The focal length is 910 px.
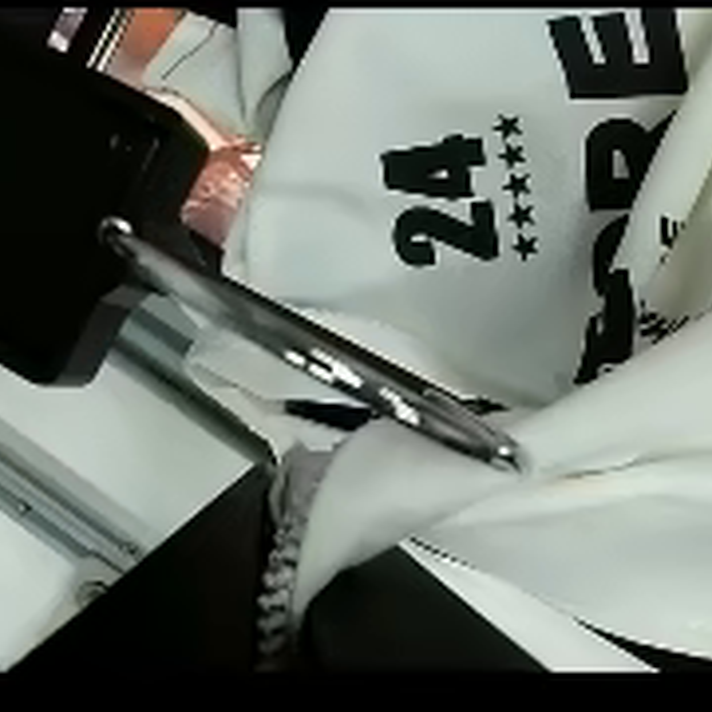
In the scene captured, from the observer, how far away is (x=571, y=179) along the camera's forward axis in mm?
301

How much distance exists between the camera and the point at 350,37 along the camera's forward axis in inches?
11.61

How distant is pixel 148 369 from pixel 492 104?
20.8 centimetres

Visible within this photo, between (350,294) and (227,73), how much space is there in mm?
97

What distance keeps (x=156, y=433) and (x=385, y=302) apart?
16.6 centimetres

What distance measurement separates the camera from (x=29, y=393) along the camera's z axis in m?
0.448

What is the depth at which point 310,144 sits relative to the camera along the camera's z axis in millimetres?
304

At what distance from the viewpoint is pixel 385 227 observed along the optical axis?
312 millimetres

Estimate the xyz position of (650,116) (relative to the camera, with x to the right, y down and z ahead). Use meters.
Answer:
(0.091, -0.074, 0.295)

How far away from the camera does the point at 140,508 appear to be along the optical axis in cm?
44.6

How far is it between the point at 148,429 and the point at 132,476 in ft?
0.094

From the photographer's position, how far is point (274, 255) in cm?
31.4

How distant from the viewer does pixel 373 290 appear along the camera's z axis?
31.7cm

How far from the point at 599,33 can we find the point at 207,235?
169 mm

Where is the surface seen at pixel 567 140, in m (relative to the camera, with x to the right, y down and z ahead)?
(0.067, -0.069, 0.300)

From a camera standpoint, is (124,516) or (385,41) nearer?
(385,41)

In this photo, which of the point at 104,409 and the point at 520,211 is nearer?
the point at 520,211

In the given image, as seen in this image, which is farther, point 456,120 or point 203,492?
point 203,492

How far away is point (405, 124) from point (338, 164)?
1.00 inches

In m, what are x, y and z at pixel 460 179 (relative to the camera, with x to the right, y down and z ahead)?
(0.034, -0.058, 0.307)

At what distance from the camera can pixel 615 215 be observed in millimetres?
300
